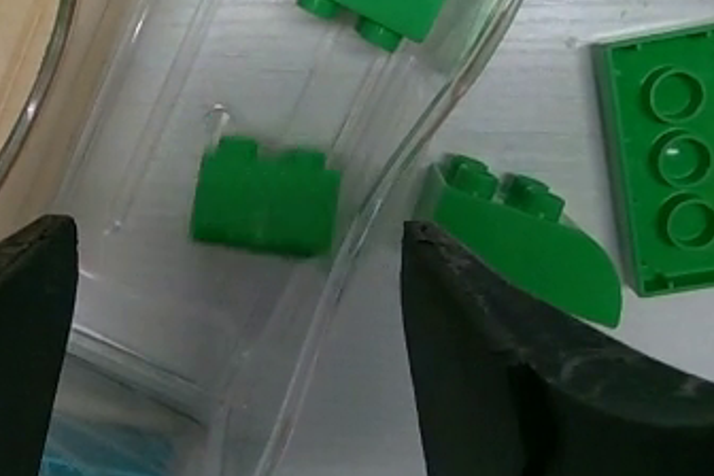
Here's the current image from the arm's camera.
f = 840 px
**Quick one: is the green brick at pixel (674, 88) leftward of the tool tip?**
no

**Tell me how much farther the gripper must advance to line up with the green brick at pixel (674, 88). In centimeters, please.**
around 5.7 cm

